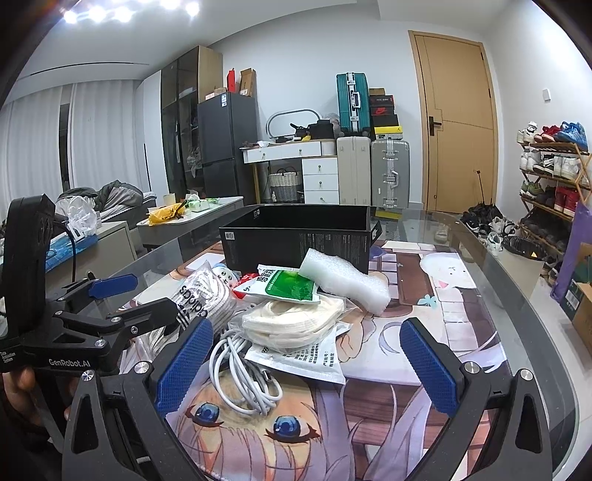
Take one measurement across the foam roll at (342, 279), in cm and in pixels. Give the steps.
Actual span ≈ 9.1 cm
Opposite edges: (303, 260), (388, 302)
Apparent span = √((388 - 303)² + (302 - 260)²) = 95 px
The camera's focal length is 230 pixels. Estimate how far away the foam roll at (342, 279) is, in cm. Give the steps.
Distance from the camera = focal length × actual span / apparent span = 230 × 9.1 / 95 = 22.0 cm
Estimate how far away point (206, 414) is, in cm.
11.9
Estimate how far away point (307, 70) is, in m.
1.931
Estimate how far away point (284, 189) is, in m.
2.261
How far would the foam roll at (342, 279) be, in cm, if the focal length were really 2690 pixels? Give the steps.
Distance from the camera = focal length × actual span / apparent span = 2690 × 9.1 / 95 = 257.7 cm
